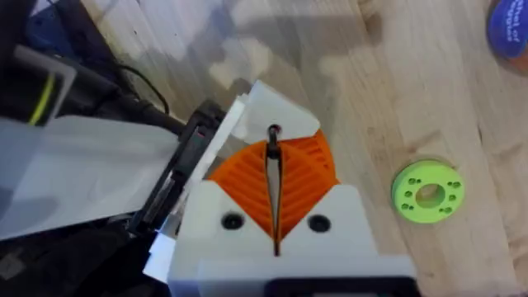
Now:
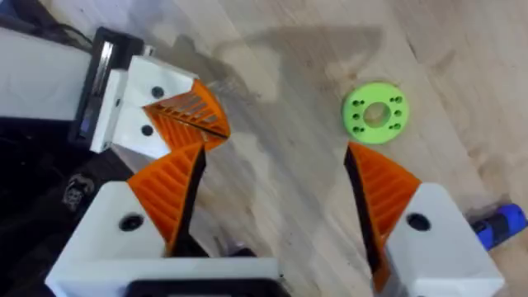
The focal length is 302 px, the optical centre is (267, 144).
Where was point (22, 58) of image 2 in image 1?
[114, 161]
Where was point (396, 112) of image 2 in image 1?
[450, 196]
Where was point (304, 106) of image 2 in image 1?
[354, 171]
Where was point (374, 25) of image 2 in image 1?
[447, 104]
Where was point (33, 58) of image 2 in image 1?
[124, 159]
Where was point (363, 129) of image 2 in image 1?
[412, 207]
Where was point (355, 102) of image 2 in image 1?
[411, 180]
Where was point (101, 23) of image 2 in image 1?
[154, 50]
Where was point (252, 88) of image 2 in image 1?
hidden
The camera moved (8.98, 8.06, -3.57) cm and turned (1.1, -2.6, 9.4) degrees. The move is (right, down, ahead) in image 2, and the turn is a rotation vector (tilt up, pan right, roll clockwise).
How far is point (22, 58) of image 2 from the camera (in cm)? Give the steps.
In image 1: (114, 161)
Lens distortion: small
Without the rotation = (114, 161) rotated by (-1.1, 2.6, -9.4) degrees = (136, 190)
Disparity in y = 190 - 58 = 132 px
Pixels from centre = 190 - 144 = 46 px
Depth = (focal length * move down - pixels from centre * move ahead) / disparity = (302 * 8.06 - 46 * (-3.57)) / 132 = (2434.12 - (-164.22)) / 132 = 2598.34 / 132 = 19.7 cm
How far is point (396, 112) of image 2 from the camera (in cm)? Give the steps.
In image 1: (450, 196)
Lens distortion: small
Without the rotation = (450, 196) rotated by (-1.1, 2.6, -9.4) degrees = (477, 171)
Disparity in x = 477 - 396 = 81 px
Pixels from centre = 477 - 267 = 210 px
Depth = (focal length * move right - pixels from centre * move ahead) / disparity = (302 * 8.98 - 210 * (-3.57)) / 81 = (2711.96 - (-749.7)) / 81 = 3461.66 / 81 = 42.7 cm
